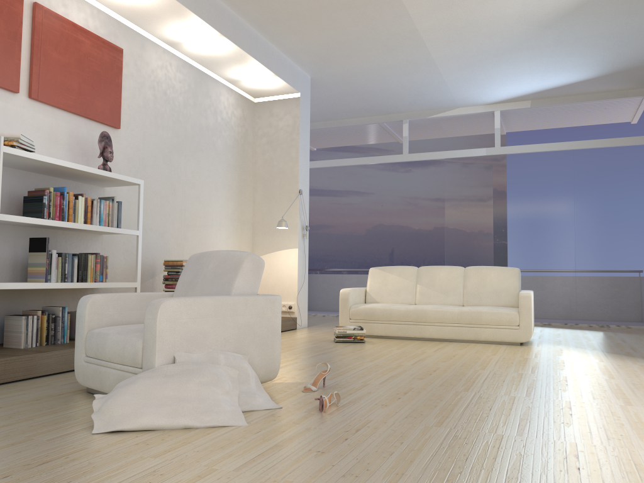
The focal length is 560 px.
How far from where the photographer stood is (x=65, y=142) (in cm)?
483

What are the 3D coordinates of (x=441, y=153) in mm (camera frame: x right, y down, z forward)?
(2025, -1491, 9477)

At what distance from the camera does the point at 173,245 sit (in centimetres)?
620

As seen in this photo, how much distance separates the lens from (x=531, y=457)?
2157 millimetres

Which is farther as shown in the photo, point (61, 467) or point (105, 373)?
point (105, 373)

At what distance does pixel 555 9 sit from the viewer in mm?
5968

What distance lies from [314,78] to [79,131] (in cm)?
399

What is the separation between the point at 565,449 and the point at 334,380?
68.1 inches

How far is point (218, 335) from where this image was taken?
304 centimetres

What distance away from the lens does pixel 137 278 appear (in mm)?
4982

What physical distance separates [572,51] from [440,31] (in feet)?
6.08

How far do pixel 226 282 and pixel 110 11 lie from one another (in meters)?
3.47

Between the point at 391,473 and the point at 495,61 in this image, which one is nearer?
the point at 391,473

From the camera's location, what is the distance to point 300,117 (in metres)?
7.70

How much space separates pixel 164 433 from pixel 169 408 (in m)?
0.12

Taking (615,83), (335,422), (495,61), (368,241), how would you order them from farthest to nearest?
(368,241), (615,83), (495,61), (335,422)

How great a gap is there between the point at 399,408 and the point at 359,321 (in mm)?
3598

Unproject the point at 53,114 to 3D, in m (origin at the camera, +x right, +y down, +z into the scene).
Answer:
(-2.27, -1.07, 4.72)

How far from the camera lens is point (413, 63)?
7484mm

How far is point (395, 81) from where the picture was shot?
8179 millimetres

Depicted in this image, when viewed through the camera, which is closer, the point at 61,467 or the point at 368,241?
the point at 61,467

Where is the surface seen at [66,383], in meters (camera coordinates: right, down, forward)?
(-1.61, 0.90, 3.53)

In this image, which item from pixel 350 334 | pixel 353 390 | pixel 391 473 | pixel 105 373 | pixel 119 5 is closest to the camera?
pixel 391 473
